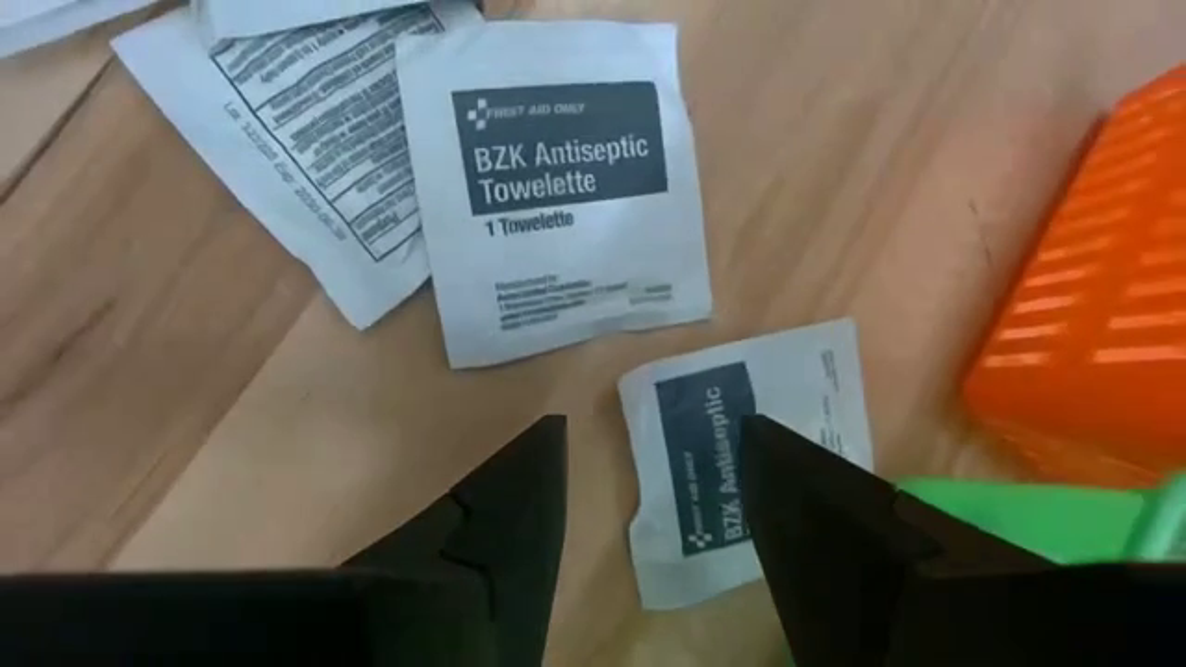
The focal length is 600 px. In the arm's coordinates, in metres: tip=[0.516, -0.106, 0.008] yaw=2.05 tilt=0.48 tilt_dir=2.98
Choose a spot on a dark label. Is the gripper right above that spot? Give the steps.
Dark label: at (699, 445)
Where the gripper would land: (645, 430)
Offset right in the image ≈ 0.012 m
Offset up in the image ≈ -0.004 m
Image right, in the arm's axes = (cos(yaw), sin(yaw)) = (cos(2.05), sin(2.05)) = (-0.461, 0.887)
Image up, in the arm's axes = (-sin(yaw), cos(yaw)) = (-0.887, -0.461)
Move = offset right · image right + offset up · image up = 0.012 · (-0.461, 0.887) + (-0.004) · (-0.887, -0.461) = (-0.002, 0.012) m
Target = tip + move = (0.516, -0.106) + (-0.002, 0.012) = (0.514, -0.094) m
Distance to move = √((-0.002)² + 0.012²) = 0.012 m
Lined up (within 0.02 m)? 0.012 < 0.02, so yes
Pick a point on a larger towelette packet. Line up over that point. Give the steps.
Larger towelette packet: at (555, 195)
Where the gripper would land: (645, 430)
Offset right in the image ≈ -0.019 m
Offset up in the image ≈ 0.044 m
Image right, in the arm's axes = (cos(yaw), sin(yaw)) = (cos(2.05), sin(2.05)) = (-0.461, 0.887)
Image up, in the arm's axes = (-sin(yaw), cos(yaw)) = (-0.887, -0.461)
Move = offset right · image right + offset up · image up = -0.019 · (-0.461, 0.887) + 0.044 · (-0.887, -0.461) = (-0.030, -0.037) m
Target = tip + move = (0.516, -0.106) + (-0.030, -0.037) = (0.486, -0.143) m
Distance to move = √((-0.030)² + (-0.037)²) = 0.048 m
Lined up to begin with (within 0.02 m)? 0.048 ≥ 0.02, so no
